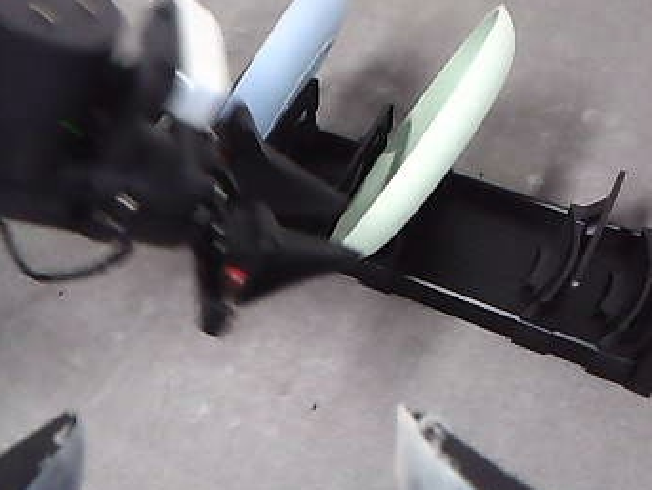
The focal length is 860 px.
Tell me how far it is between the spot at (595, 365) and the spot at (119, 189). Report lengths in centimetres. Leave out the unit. 34
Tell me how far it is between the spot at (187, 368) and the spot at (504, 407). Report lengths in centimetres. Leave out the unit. 21
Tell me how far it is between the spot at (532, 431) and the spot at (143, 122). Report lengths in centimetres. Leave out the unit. 32
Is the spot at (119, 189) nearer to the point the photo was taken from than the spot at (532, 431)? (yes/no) yes
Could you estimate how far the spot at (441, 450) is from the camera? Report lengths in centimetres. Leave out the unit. 12
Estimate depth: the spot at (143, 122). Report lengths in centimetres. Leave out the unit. 41
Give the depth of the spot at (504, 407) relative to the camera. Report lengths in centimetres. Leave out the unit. 57
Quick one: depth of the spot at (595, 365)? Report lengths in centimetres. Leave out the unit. 58
